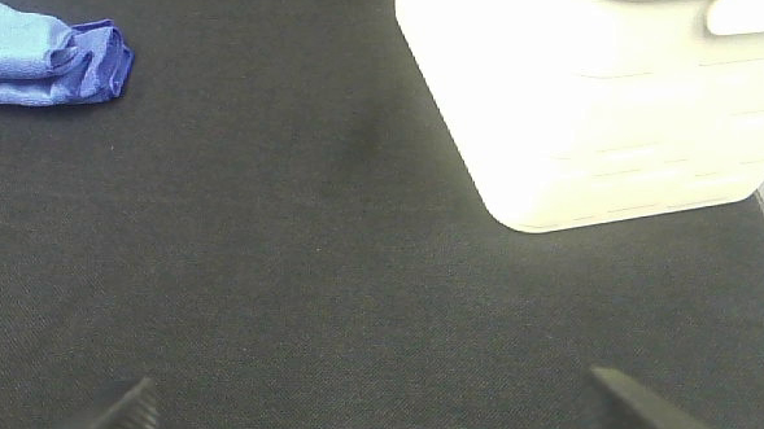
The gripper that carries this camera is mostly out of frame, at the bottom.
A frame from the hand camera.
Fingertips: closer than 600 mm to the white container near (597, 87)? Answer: yes
